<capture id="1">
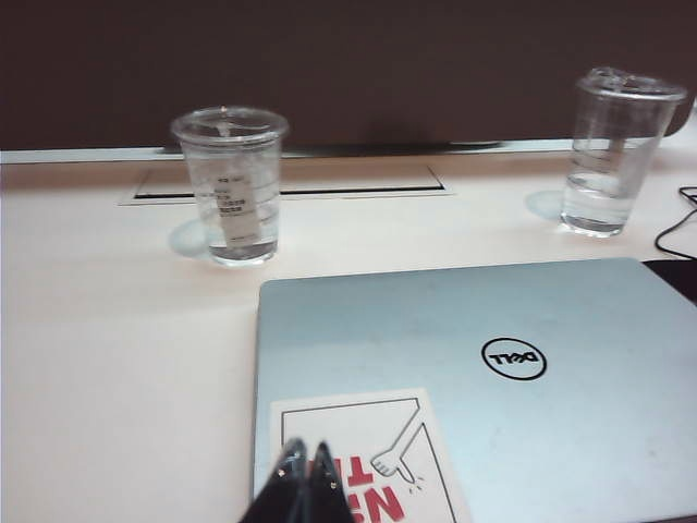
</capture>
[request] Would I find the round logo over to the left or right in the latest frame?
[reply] Right.
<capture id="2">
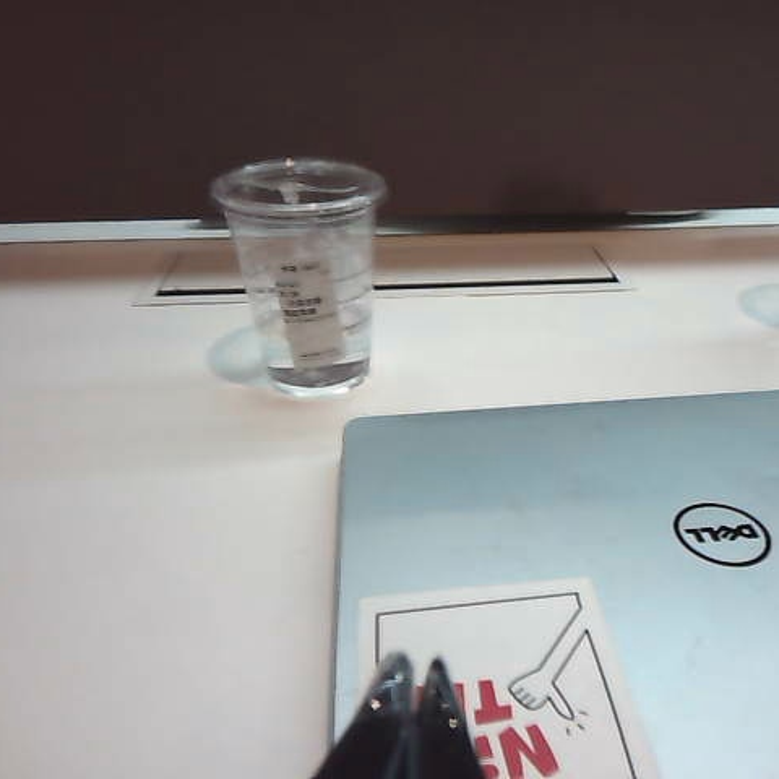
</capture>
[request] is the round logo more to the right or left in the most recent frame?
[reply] Right.
